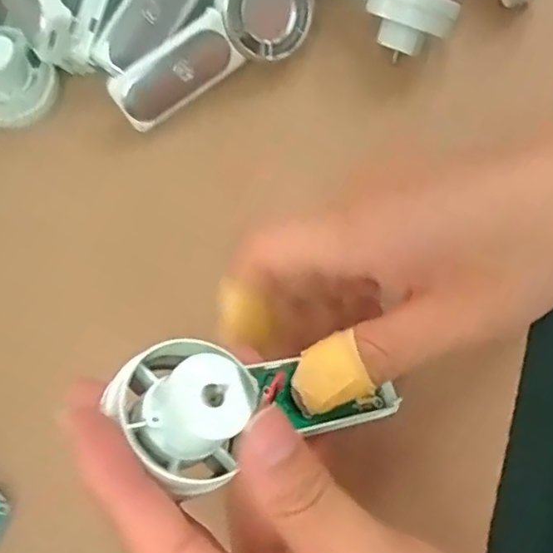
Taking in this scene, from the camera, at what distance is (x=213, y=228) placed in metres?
0.29

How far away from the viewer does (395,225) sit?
0.18 metres

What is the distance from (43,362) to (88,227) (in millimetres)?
62

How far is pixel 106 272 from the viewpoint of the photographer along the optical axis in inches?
11.30

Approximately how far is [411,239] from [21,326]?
0.584 feet

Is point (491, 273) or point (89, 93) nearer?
point (491, 273)

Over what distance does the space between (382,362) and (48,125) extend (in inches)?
7.70

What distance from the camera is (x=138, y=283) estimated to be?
28.8 centimetres

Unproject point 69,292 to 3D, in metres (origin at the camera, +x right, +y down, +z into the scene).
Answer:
(-0.090, 0.008, 0.283)

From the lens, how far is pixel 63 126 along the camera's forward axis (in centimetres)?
29.3

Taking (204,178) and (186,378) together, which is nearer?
(186,378)

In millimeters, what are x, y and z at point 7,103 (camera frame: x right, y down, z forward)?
(-115, -73, 289)

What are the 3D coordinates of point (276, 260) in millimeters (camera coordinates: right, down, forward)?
(0, -4, 194)

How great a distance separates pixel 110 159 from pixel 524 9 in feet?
0.66

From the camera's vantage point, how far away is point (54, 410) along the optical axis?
0.26 metres

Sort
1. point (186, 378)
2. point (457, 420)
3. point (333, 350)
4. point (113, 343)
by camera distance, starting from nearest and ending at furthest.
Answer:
point (186, 378) → point (333, 350) → point (457, 420) → point (113, 343)

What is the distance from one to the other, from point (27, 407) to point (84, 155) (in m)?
0.11

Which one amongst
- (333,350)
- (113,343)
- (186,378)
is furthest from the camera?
(113,343)

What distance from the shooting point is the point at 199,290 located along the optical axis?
0.948 feet

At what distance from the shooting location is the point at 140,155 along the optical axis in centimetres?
28.9

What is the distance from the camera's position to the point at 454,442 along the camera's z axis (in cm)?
24.7

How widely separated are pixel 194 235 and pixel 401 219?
0.444 ft
